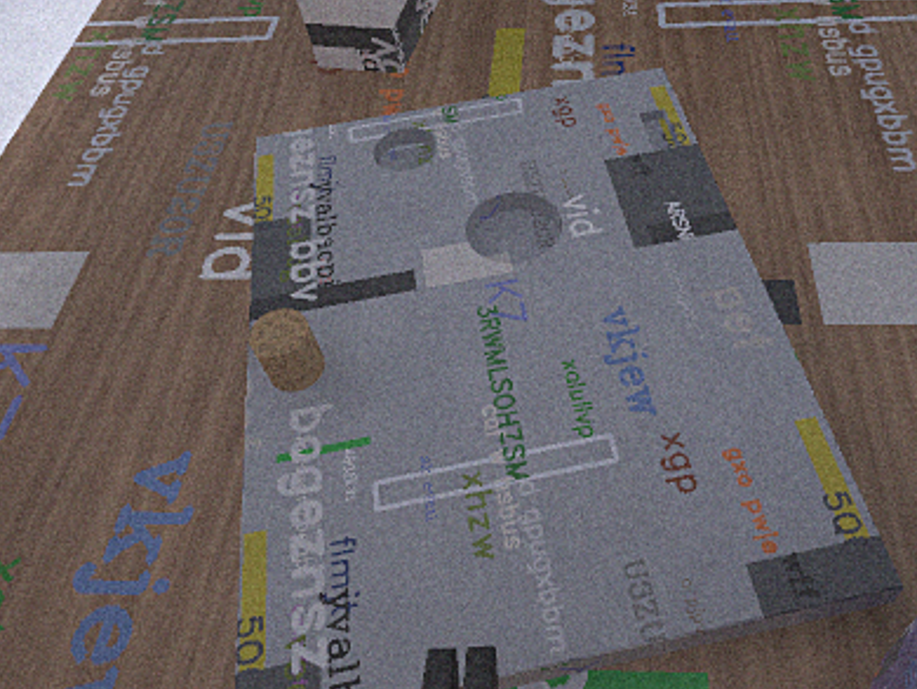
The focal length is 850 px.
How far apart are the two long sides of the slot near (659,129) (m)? 0.009 meters
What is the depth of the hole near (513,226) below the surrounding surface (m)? 0.008 meters
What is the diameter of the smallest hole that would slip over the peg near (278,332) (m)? 0.015 meters
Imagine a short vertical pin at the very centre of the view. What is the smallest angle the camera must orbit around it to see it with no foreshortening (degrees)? 54°
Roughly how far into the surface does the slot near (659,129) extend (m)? 0.004 meters
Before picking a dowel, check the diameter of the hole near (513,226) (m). 0.030 meters
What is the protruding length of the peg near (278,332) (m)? 0.017 meters
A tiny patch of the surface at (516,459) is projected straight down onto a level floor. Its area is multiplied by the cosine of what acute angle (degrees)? 0°
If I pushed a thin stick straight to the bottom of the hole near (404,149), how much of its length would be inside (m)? 0.007 meters
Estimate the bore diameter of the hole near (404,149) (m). 0.022 meters
